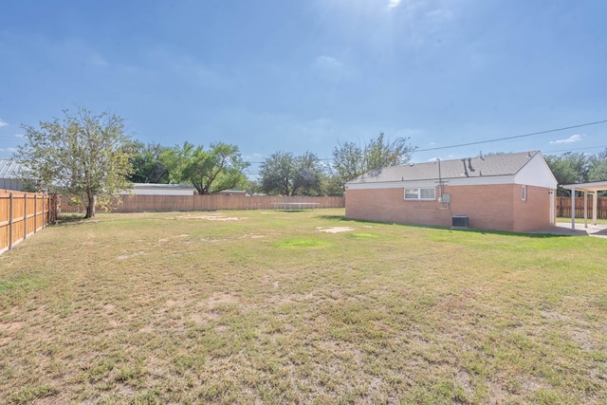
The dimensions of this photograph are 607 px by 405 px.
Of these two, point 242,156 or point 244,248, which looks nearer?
point 244,248

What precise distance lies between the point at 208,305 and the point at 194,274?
1.50m

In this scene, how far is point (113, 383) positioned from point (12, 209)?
7.82 metres

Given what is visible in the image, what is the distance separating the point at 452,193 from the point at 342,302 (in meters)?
12.4

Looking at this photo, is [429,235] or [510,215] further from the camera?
[510,215]

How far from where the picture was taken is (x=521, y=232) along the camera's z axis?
1118 centimetres

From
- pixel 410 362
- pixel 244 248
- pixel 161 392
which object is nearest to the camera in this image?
pixel 161 392

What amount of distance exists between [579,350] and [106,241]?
1050 cm

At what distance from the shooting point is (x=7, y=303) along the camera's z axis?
338cm

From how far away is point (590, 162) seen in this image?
1138 inches

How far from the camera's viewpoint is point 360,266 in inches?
205

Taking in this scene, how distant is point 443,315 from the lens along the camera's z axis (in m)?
3.11

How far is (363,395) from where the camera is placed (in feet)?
6.03

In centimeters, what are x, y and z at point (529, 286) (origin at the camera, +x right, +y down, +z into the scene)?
(366, 137, 412)

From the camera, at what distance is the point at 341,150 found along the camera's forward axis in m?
35.1

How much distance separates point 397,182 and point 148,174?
37.7 m

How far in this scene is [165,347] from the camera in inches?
95.2

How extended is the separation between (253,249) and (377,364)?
5.00 metres

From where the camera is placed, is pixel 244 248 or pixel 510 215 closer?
pixel 244 248

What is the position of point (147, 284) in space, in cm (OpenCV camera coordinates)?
(-256, 134, 418)

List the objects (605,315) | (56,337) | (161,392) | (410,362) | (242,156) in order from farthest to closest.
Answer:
(242,156), (605,315), (56,337), (410,362), (161,392)

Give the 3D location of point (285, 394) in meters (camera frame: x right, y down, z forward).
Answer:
(-0.13, 1.39, 1.85)

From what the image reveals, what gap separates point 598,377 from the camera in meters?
2.04
